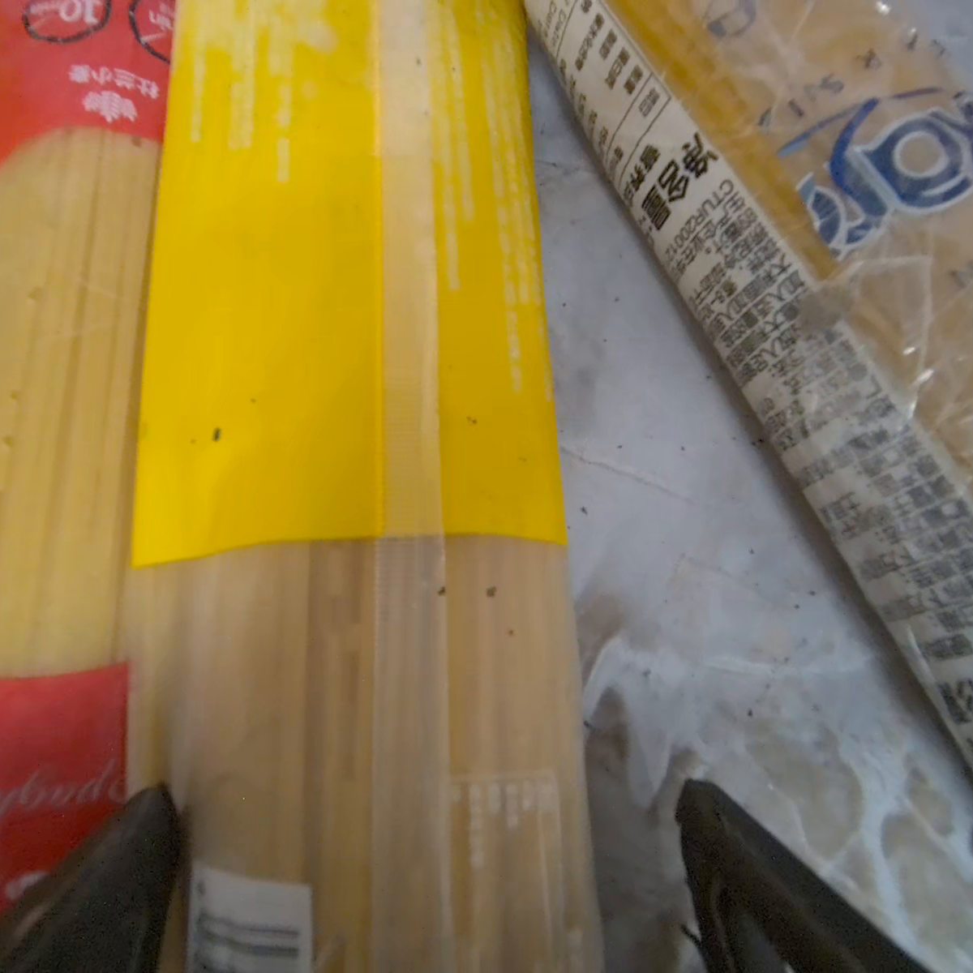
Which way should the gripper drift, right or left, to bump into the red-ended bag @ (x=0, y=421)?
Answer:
Left.
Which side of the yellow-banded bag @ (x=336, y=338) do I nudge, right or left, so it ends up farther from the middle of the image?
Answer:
Right.
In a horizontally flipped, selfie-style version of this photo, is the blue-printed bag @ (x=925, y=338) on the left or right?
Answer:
Left.
